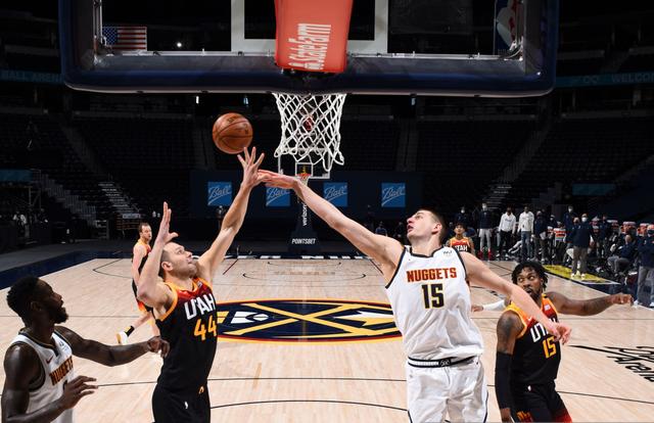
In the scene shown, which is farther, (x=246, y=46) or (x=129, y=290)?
(x=129, y=290)

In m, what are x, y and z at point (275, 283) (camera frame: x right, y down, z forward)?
(-1.17, 1.63, 13.95)

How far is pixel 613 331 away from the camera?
979 centimetres

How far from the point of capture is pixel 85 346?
11.1 feet

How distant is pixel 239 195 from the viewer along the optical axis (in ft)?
13.6

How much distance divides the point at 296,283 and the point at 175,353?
33.9 ft

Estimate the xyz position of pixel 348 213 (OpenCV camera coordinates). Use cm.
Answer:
(85, 6, 2377)

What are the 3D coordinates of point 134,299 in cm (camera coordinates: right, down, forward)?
(-376, 173, 1205)

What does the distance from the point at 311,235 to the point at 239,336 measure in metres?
10.1

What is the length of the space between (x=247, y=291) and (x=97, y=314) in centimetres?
327

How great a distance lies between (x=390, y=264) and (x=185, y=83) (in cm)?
237

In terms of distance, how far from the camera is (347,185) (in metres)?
23.8

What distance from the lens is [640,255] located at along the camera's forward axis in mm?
12016

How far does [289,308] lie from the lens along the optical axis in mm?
11195

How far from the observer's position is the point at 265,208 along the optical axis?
23.6 metres

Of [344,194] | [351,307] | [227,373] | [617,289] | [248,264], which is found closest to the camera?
[227,373]

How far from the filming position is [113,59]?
191 inches

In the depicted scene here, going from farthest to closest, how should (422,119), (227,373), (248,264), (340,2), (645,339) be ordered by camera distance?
(422,119) > (248,264) > (645,339) > (227,373) > (340,2)

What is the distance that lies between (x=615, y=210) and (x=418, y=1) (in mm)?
20674

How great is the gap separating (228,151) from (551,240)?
52.2ft

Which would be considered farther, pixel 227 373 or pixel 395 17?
pixel 227 373

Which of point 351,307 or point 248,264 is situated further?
point 248,264

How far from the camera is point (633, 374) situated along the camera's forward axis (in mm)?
7441
